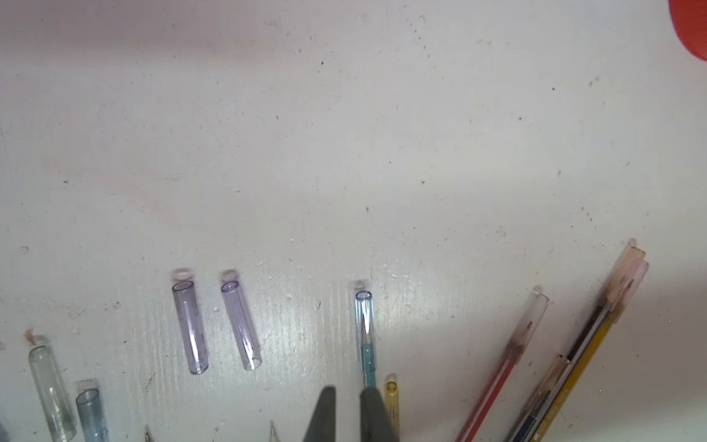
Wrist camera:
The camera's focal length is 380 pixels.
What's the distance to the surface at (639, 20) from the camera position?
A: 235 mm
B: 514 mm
A
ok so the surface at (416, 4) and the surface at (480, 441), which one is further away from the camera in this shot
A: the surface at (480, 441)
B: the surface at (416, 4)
A
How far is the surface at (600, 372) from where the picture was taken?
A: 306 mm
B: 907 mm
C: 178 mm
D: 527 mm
A
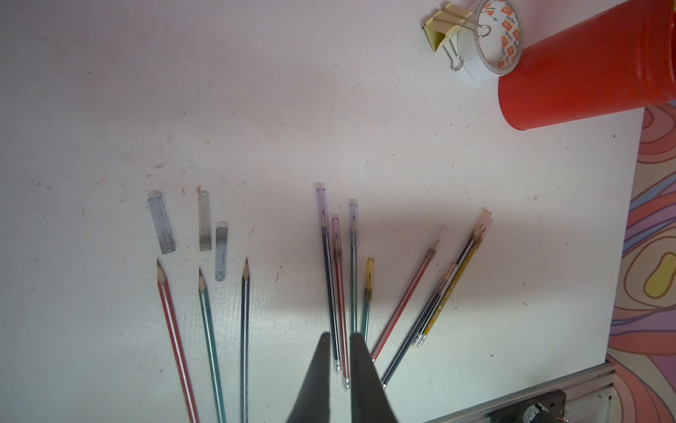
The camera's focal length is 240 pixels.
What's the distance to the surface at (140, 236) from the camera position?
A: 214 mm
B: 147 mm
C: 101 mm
A
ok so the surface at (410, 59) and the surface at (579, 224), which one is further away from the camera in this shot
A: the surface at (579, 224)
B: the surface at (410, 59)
A
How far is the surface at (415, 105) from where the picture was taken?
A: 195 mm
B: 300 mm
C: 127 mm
B
